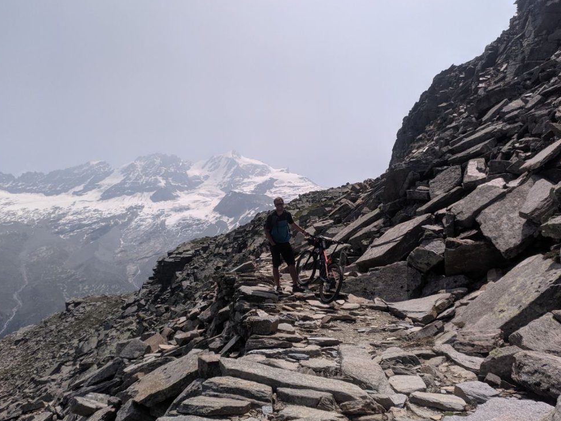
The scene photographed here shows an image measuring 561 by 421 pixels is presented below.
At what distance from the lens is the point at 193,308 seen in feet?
72.4

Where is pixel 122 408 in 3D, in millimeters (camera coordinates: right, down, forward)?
(-3908, 4879, 8810)

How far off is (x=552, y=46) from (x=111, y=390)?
1830 inches

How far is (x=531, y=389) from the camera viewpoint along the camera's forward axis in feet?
19.1

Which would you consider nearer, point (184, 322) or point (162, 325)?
point (184, 322)

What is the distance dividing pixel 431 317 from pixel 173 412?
839 cm

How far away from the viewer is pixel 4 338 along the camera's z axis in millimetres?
71529

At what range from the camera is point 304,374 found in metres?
7.45

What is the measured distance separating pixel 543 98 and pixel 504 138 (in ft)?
15.2

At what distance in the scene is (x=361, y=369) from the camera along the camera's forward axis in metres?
7.72

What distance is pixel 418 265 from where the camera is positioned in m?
14.7

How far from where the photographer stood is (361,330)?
11.3 metres

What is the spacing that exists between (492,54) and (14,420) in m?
62.3

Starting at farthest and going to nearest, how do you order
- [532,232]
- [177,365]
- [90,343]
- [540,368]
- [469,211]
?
[90,343] → [469,211] → [532,232] → [177,365] → [540,368]

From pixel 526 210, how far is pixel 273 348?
31.2 feet

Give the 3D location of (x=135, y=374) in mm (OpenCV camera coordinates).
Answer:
(-4728, 5317, 11624)

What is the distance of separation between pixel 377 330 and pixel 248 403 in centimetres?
602

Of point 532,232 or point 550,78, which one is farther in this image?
point 550,78

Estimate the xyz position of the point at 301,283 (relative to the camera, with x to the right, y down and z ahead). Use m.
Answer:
(0.92, 3.19, 15.75)

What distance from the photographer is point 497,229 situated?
13.0 meters

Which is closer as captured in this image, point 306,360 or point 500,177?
point 306,360

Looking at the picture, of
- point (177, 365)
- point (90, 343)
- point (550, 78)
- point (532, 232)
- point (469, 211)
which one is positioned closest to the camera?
point (177, 365)

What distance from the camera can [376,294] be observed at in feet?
49.8
